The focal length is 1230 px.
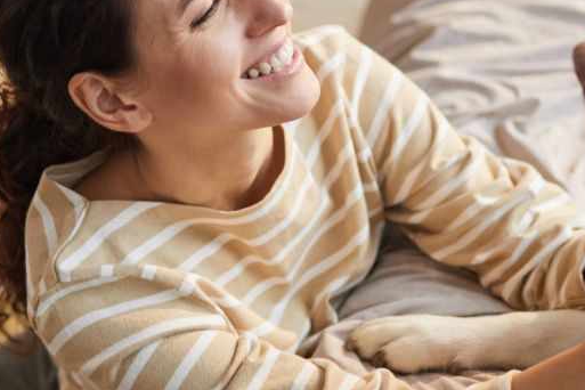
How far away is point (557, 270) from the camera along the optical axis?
1.39m

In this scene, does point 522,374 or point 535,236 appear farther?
point 535,236

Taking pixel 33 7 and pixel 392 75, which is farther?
pixel 392 75

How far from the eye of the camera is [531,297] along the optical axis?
1421 mm

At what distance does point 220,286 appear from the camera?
1.32 m

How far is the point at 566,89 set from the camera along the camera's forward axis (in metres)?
1.79

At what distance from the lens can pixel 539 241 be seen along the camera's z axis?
1.42 m

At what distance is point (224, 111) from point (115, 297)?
22cm

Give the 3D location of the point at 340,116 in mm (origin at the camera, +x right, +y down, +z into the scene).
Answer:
(56, -92, 1444)

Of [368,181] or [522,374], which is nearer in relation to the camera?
[522,374]

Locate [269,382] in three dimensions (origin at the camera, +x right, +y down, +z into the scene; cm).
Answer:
(-2, 18, 121)

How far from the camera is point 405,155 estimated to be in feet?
4.83

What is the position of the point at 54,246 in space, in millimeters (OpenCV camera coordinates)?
(-242, 52, 1276)

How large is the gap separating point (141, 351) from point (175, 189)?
0.71 ft

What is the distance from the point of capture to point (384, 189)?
1.50 metres

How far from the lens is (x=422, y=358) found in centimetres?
132

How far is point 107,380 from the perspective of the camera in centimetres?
124

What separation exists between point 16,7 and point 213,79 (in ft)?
0.70

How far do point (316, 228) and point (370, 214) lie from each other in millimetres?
96

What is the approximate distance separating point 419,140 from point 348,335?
0.84ft

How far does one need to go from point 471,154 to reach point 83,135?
46cm
